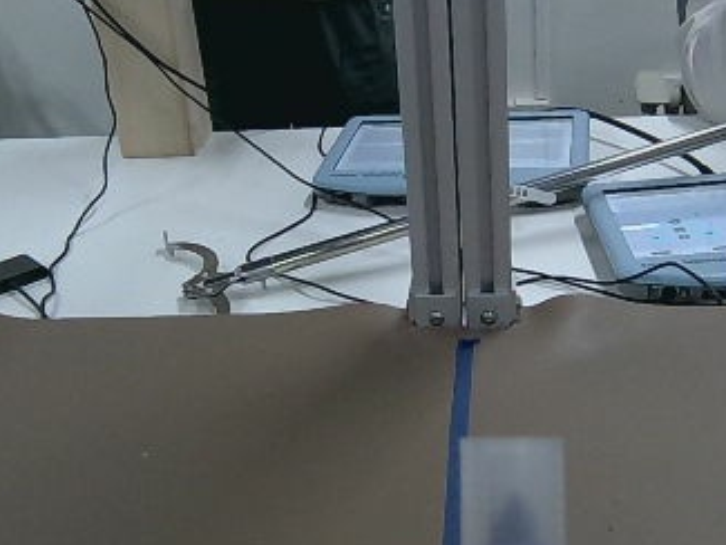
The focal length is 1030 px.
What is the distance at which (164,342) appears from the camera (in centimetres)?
67.5

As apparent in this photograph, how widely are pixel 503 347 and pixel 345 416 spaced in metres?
0.115

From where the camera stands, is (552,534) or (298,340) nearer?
(552,534)

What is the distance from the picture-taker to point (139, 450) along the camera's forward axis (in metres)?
0.571

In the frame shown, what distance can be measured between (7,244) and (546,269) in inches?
22.36

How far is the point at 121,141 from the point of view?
4.274 feet

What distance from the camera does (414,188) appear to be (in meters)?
0.615

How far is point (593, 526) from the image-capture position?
484 mm

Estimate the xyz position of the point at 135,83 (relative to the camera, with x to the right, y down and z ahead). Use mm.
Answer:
(-274, -228, 1265)

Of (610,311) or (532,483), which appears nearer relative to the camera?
(532,483)

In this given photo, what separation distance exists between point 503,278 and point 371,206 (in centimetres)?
49.0

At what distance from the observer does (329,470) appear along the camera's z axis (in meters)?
0.540

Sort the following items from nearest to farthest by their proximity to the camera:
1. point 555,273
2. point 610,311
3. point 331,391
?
point 331,391
point 610,311
point 555,273

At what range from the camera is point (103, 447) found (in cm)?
57.7

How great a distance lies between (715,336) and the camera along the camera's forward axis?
0.624 m

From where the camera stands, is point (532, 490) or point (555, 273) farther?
point (555, 273)

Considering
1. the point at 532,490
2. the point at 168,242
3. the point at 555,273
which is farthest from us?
the point at 168,242

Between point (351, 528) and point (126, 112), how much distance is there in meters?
0.893

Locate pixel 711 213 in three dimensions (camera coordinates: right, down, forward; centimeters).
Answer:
(33.3, -5.7, 96.6)

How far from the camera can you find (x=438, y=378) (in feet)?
1.995

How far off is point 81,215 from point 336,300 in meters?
0.378

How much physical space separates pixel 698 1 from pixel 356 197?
0.536 metres

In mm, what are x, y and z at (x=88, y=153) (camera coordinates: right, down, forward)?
(-351, -153, 1346)
